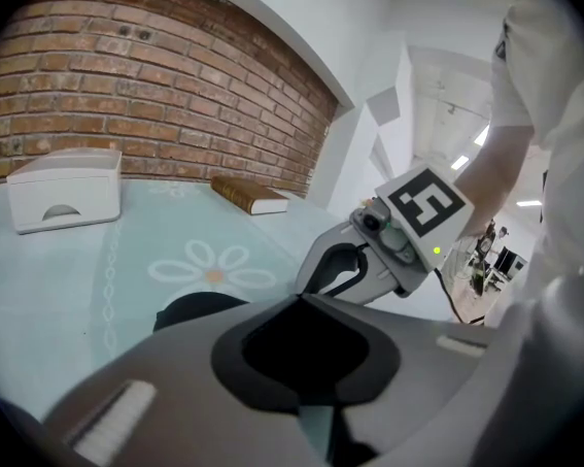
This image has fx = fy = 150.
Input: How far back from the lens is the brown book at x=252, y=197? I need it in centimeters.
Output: 37.5 cm
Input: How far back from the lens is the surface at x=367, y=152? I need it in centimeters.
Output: 103.0 cm
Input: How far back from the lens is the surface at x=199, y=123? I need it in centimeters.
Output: 41.2 cm
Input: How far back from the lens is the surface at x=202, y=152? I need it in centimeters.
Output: 47.7 cm
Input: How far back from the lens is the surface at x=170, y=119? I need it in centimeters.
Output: 34.1 cm
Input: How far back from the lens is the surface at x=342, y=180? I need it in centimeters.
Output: 96.5 cm
